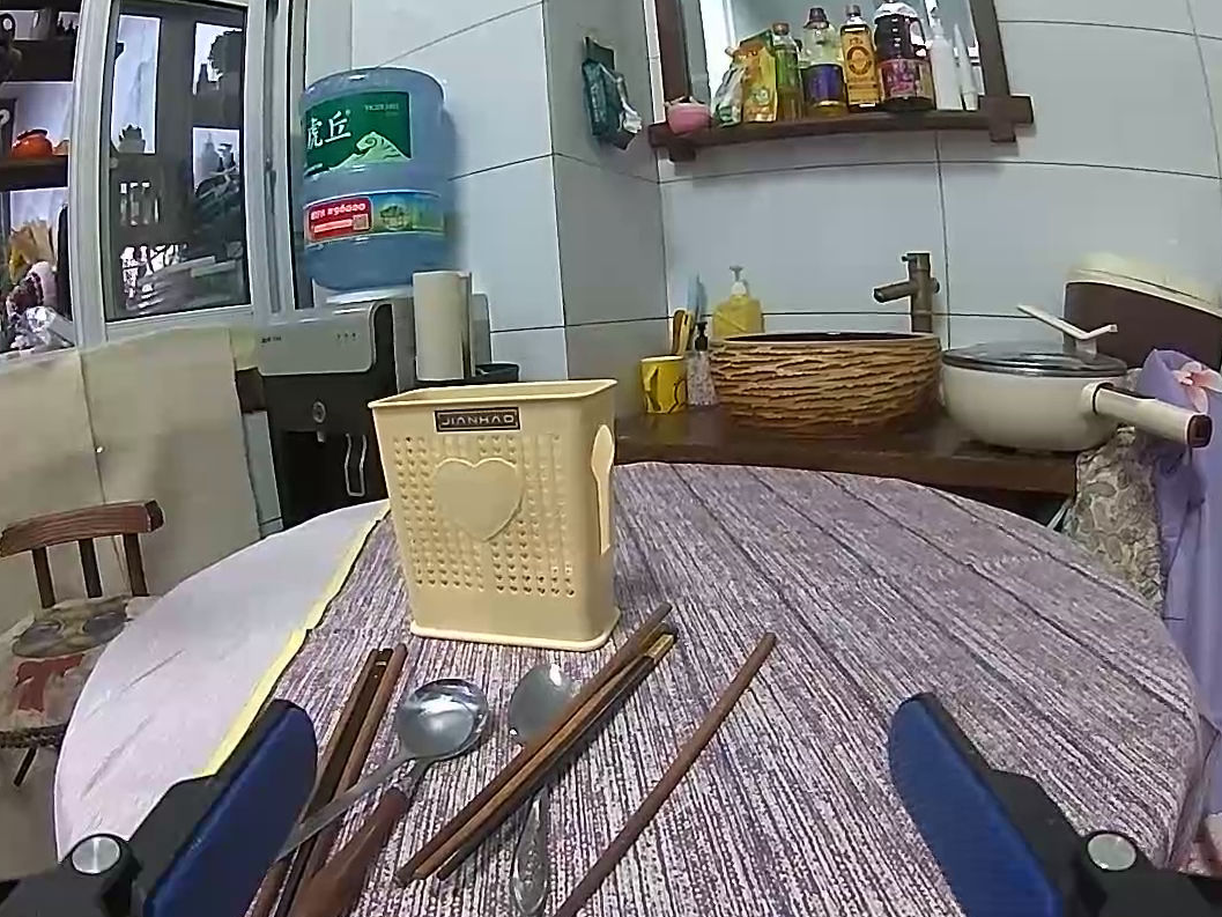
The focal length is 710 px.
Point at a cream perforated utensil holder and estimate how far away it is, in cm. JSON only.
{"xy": [503, 529], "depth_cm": 41.4}
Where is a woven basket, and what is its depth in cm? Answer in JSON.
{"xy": [827, 382], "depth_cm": 94.6}
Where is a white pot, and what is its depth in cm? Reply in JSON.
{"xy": [1035, 411], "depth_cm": 77.1}
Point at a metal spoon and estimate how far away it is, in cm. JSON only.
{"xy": [434, 729], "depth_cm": 32.1}
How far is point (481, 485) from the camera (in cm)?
40.7
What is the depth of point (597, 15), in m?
1.155
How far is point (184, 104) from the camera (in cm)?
102.7
